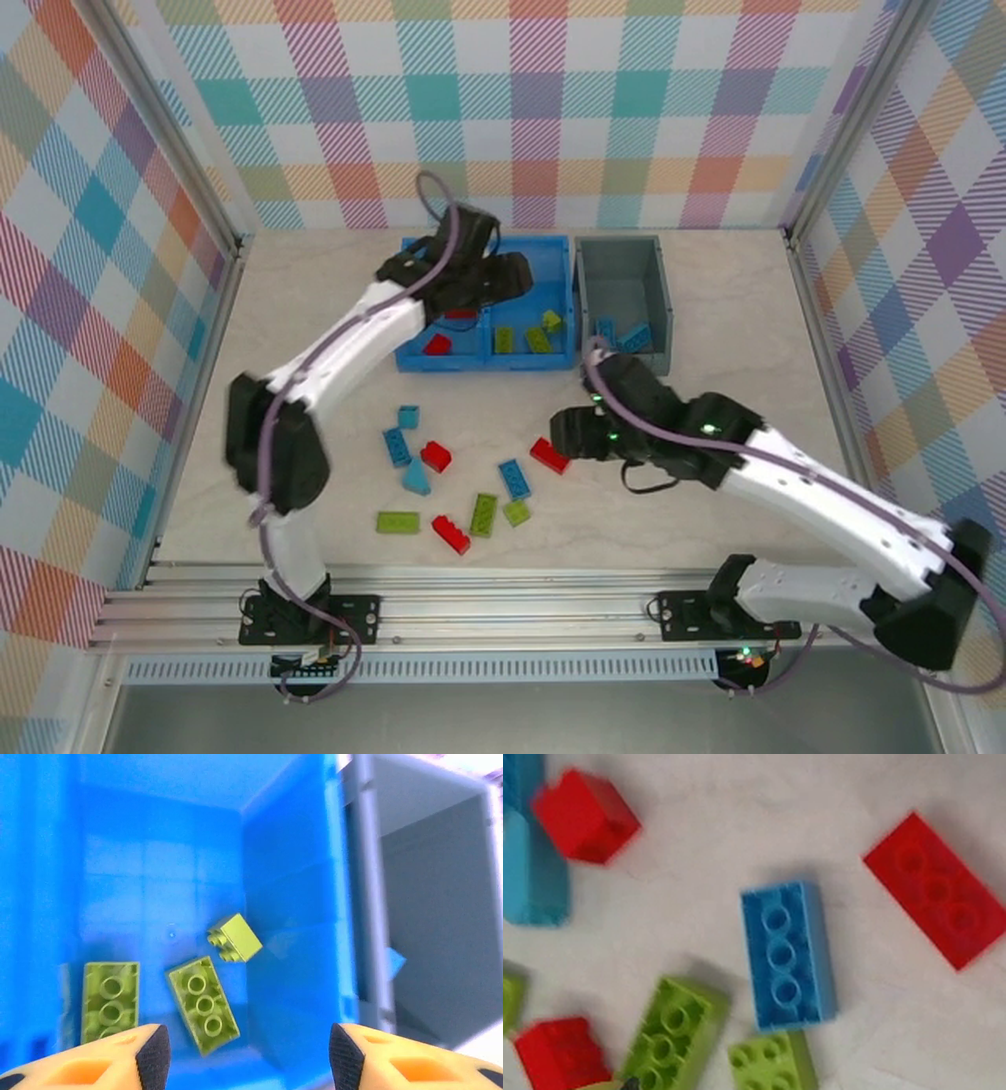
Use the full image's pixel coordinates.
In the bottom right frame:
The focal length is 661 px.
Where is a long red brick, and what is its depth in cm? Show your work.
Location: (936, 887)
Opposite edges: (885, 835), (988, 946)
Apparent size = sqrt((988 - 885)^2 + (946 - 835)^2) = 151 px
Physical size ≈ 6.3 cm
Distance = focal length * physical size / apparent size = 661 * 6.3 / 151 = 27.6 cm
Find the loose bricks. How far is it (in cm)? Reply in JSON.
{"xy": [787, 951], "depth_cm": 29.8}
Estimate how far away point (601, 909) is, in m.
0.353
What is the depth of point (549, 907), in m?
0.343
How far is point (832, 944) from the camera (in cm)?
30.8
